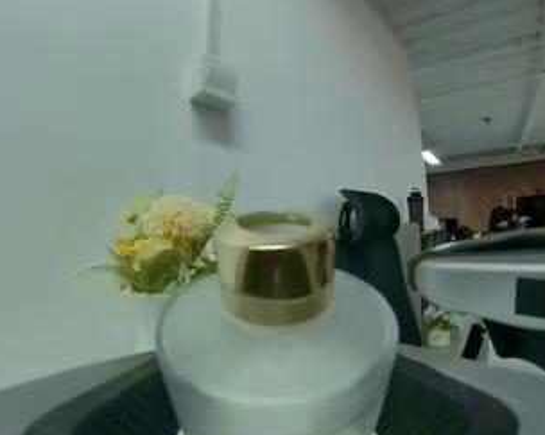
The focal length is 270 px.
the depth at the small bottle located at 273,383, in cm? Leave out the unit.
5.8
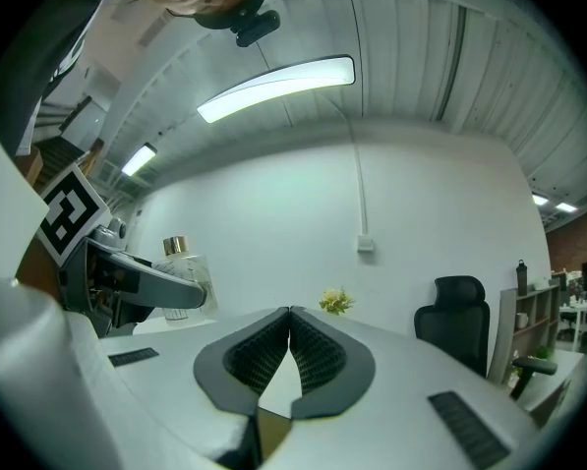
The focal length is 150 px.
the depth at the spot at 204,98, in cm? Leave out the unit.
93.9
